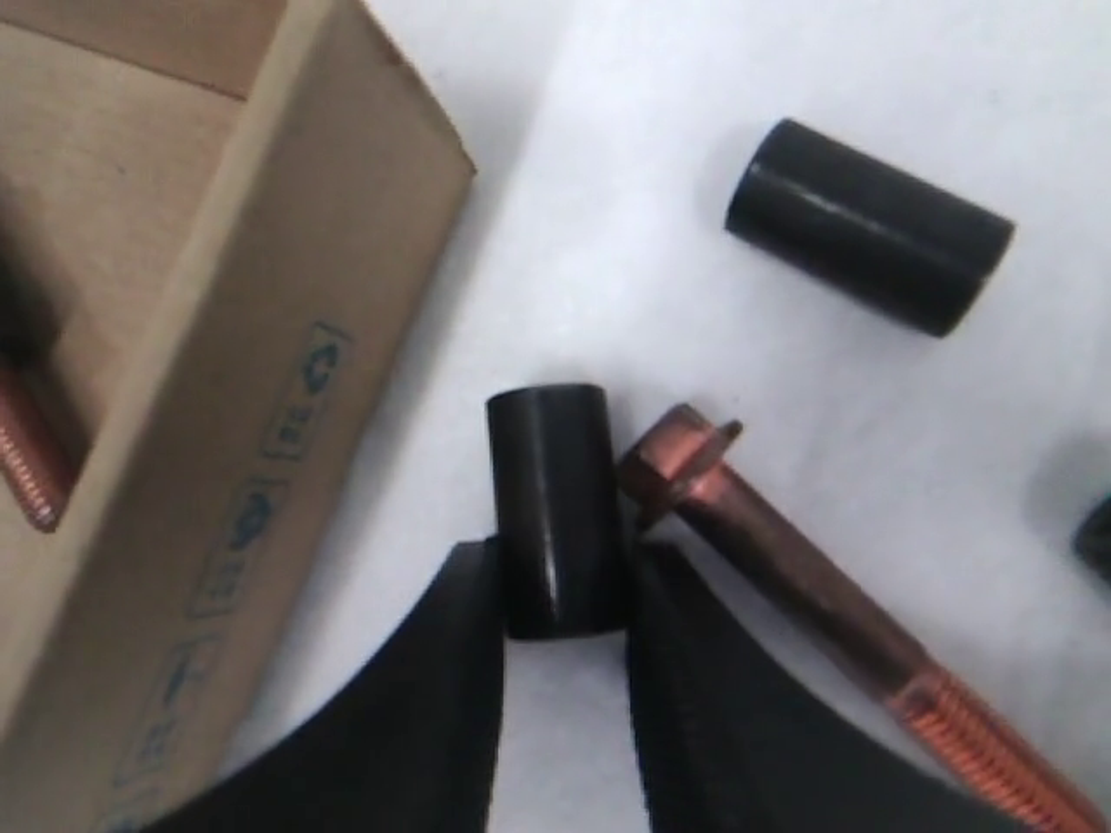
How much length does the black sleeve seen at x=556, y=504 have? Measure in inches. Tell me briefly.
=> From one end to the other, the black sleeve seen at x=556, y=504 is roughly 1.2in.
Quick one: depth of the copper bolt seen at x=818, y=597? Measure in inches. Tell me briefly.
=> The z-distance from the camera to the copper bolt seen at x=818, y=597 is 4.1in.
Tell me the width of the black sleeve seen at x=556, y=504 in the real world. Measure in inches. Tell me briefly.
=> The width across the black sleeve seen at x=556, y=504 works out to 0.6in.
